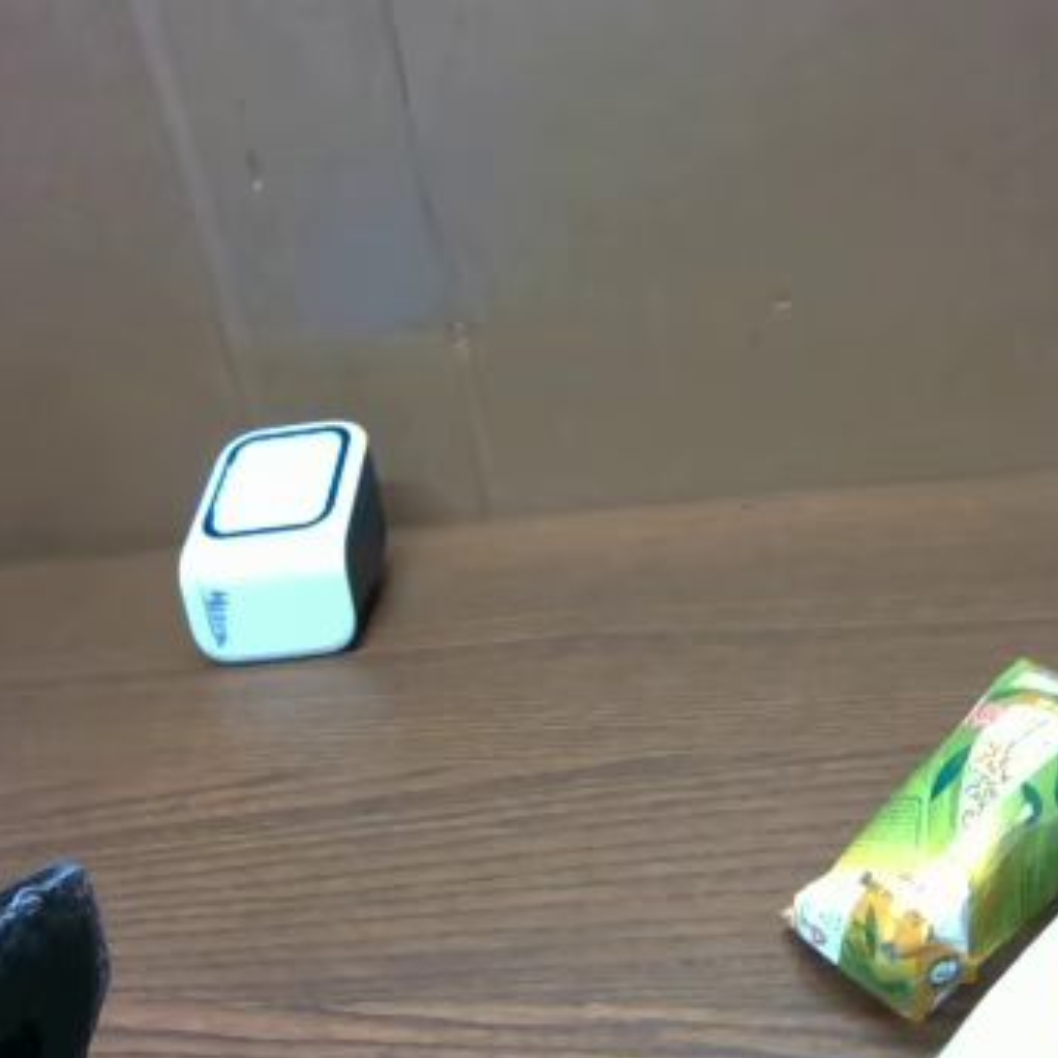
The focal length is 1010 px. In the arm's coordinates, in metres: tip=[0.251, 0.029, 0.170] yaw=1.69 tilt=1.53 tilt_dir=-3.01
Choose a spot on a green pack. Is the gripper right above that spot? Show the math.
Green pack: at (988, 836)
Spot straight below the gripper: below the image
Offset right in the image ≈ 0.093 m
Offset up in the image ≈ 0.147 m
Image right, in the arm's axes = (cos(yaw), sin(yaw)) = (cos(1.69), sin(1.69)) = (-0.119, 0.993)
Image up, in the arm's axes = (-sin(yaw), cos(yaw)) = (-0.993, -0.119)
Move = offset right * image right + offset up * image up = 0.093 * (-0.119, 0.993) + 0.147 * (-0.993, -0.119) = (-0.157, 0.075) m
Goal = tip + move = (0.251, 0.029) + (-0.157, 0.075) = (0.094, 0.104) m
Length of the move = sqrt((-0.157)^2 + 0.075^2) = 0.174 m
Lined up (within 0.02 m)? 0.174 >= 0.02, so no
